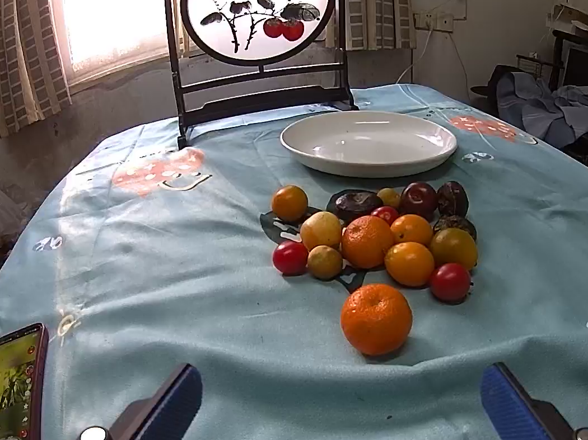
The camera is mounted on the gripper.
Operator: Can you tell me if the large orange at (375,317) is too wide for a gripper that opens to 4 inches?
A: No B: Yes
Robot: A
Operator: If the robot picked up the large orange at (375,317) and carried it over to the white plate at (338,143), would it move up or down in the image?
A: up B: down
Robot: A
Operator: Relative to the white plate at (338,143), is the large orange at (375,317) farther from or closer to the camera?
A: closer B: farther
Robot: A
